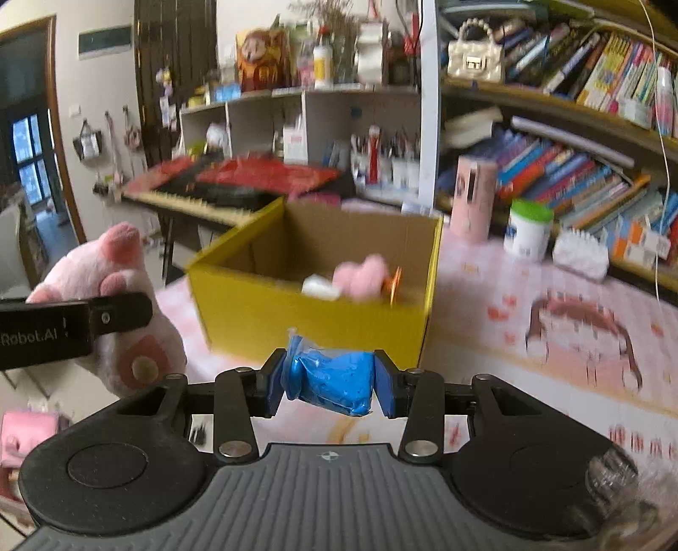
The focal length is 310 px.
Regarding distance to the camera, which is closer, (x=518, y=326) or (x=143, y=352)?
(x=143, y=352)

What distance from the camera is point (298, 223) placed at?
474mm

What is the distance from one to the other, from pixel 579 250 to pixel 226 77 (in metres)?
1.31

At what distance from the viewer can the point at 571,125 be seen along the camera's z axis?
0.48m

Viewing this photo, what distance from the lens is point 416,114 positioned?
876mm

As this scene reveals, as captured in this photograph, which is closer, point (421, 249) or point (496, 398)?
point (496, 398)

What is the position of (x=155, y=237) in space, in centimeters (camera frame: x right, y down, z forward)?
(-150.7, -38.7, 247.6)

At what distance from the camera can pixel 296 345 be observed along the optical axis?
12.7cm

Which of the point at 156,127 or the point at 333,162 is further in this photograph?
the point at 156,127

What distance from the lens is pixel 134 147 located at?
6.644ft

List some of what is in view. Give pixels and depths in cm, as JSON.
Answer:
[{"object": "blue plastic-wrapped packet", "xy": [336, 382], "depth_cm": 11.6}, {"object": "pink cylinder", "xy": [472, 198], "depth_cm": 54.6}, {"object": "white packet", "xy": [583, 255], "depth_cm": 45.2}, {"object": "green-lidded white jar", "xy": [530, 230], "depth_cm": 48.8}, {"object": "pink patterned cloth", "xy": [530, 340], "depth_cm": 35.3}, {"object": "box", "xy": [304, 313], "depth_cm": 26.9}]

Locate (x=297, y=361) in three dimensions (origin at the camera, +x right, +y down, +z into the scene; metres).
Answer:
(-0.012, 0.031, 0.122)

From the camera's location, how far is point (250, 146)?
1.18m

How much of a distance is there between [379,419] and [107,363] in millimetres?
239

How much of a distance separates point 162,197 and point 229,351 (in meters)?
0.81

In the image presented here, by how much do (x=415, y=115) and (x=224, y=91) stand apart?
29.27 inches

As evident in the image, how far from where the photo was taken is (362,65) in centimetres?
57.0

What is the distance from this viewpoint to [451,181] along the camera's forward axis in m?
0.71
